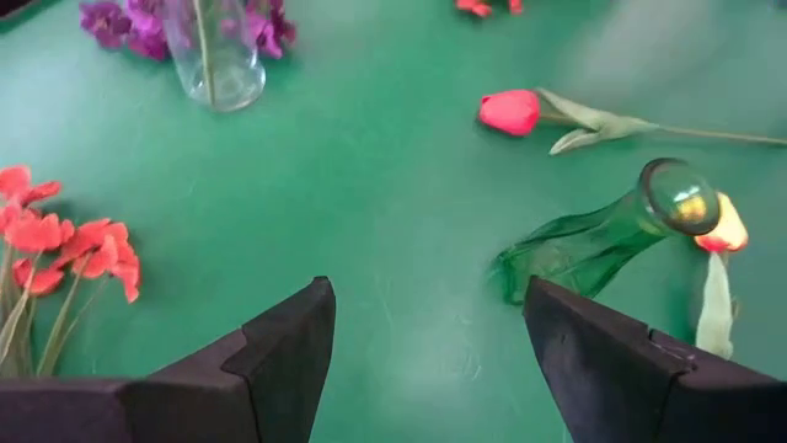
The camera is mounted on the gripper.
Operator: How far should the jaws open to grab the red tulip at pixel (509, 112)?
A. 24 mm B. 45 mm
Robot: B. 45 mm
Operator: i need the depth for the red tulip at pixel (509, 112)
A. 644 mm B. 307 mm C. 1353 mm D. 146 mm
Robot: B. 307 mm
